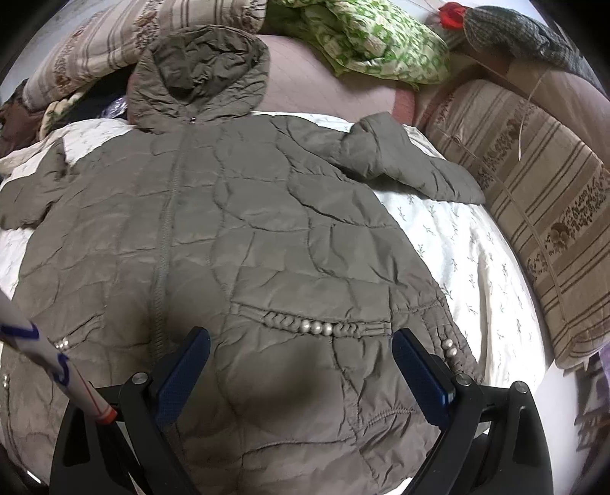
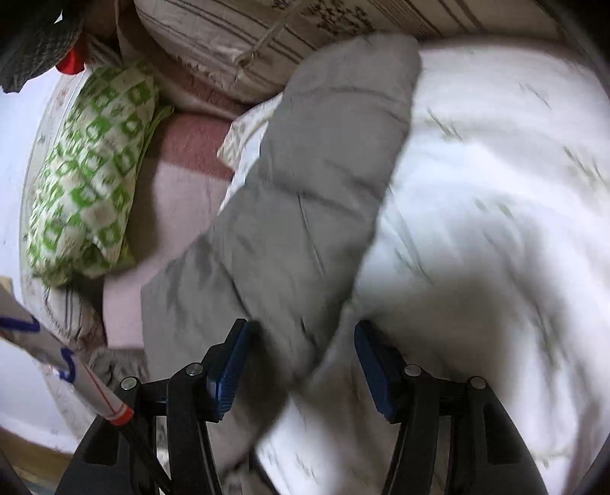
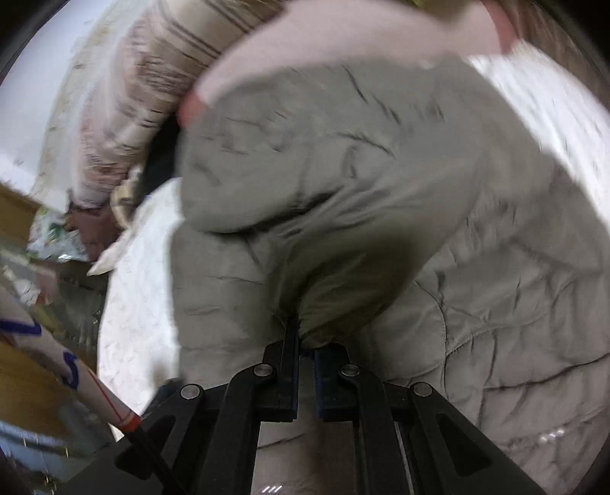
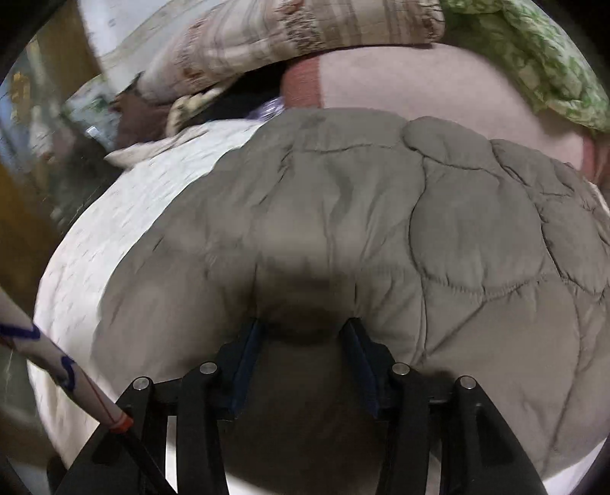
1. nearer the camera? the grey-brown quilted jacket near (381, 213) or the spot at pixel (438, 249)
spot at pixel (438, 249)
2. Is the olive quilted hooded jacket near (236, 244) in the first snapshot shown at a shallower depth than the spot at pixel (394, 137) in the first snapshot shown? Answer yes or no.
Yes
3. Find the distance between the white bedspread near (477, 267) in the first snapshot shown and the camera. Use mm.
308
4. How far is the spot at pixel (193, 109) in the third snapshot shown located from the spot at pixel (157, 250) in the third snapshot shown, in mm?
302
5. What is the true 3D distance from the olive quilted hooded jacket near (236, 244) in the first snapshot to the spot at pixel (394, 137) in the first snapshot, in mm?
316
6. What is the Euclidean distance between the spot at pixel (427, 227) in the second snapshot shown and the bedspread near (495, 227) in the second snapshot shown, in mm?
31
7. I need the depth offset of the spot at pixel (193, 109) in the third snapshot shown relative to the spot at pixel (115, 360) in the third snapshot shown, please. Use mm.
-83
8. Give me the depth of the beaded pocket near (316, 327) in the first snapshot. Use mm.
187
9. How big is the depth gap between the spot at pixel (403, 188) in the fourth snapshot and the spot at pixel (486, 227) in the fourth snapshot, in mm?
32
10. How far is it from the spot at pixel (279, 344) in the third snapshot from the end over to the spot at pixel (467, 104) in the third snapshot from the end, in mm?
157
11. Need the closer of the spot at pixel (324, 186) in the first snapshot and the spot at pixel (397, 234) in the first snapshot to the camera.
spot at pixel (397, 234) in the first snapshot
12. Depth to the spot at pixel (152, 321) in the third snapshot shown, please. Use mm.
373
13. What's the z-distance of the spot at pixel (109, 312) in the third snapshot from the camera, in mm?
512
